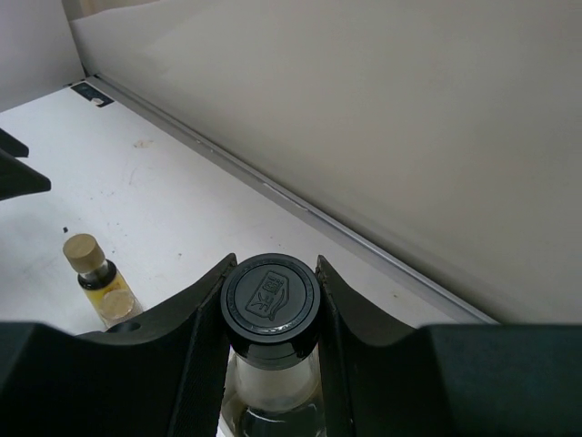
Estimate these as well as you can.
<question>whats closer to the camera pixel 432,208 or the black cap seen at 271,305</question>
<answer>Between pixel 432,208 and the black cap seen at 271,305, the one more in the foreground is the black cap seen at 271,305.</answer>
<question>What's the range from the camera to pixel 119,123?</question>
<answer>Seen from the camera, pixel 119,123 lies at a depth of 68.6 centimetres.</answer>
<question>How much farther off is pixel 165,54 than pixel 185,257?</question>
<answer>Relative to the camera, pixel 165,54 is deeper than pixel 185,257 by 11.5 centimetres.</answer>
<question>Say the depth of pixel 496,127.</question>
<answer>The camera sees pixel 496,127 at a depth of 35.8 centimetres.</answer>
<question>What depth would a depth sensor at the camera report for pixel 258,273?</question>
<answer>Relative to the camera, pixel 258,273 sits at a depth of 11.2 centimetres.</answer>
